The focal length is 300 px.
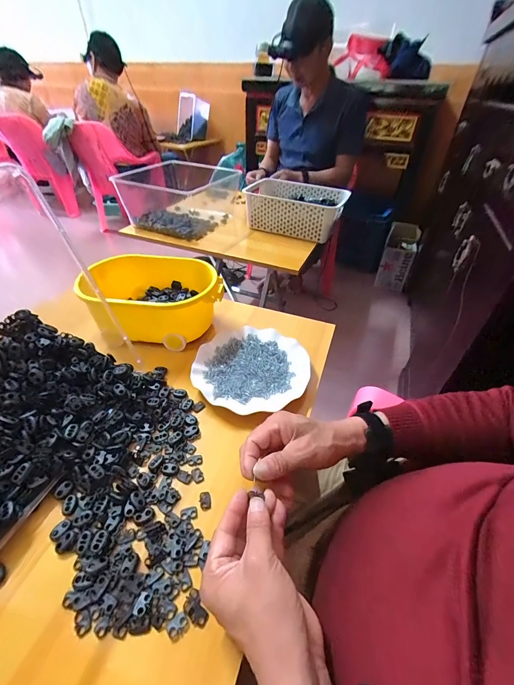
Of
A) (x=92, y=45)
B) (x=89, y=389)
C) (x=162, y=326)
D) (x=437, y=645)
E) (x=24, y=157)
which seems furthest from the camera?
(x=24, y=157)

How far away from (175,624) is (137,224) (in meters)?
0.99

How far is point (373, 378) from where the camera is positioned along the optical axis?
4.720ft

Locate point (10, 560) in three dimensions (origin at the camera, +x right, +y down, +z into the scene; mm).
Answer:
(-249, 220, 300)

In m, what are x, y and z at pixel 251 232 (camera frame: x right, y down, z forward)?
(-0.017, -0.359, 0.972)

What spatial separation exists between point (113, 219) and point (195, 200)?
1.47 meters

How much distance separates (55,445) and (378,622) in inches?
14.51

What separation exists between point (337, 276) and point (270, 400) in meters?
1.35

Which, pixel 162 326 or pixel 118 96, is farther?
pixel 118 96

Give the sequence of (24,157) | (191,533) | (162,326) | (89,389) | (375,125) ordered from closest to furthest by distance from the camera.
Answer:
(191,533), (89,389), (162,326), (375,125), (24,157)

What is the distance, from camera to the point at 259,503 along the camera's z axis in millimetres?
292

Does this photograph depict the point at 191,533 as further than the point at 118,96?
No

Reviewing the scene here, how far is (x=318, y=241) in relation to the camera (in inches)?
36.04

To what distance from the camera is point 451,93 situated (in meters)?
1.34

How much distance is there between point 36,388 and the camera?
387 mm

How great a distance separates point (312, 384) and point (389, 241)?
158.5 centimetres

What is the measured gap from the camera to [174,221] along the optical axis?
36.86 inches

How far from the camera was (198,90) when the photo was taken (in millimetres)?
2170

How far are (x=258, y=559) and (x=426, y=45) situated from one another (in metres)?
2.24

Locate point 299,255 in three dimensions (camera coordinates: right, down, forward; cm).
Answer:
(12.8, -25.9, 88.6)

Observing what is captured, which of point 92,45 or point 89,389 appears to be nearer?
point 89,389

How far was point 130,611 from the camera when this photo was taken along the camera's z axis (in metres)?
0.27

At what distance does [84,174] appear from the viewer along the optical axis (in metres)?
1.91
